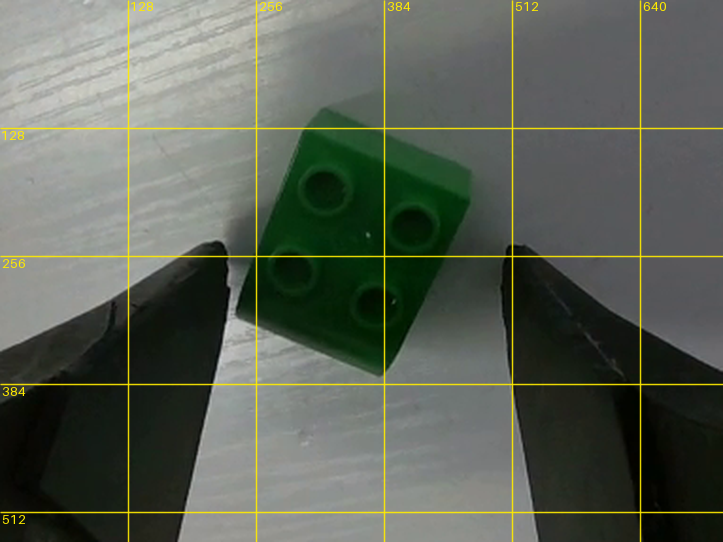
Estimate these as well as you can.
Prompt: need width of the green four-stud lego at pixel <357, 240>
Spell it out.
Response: Three centimetres.

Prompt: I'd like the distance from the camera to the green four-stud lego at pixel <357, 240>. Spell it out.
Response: Thirteen centimetres.

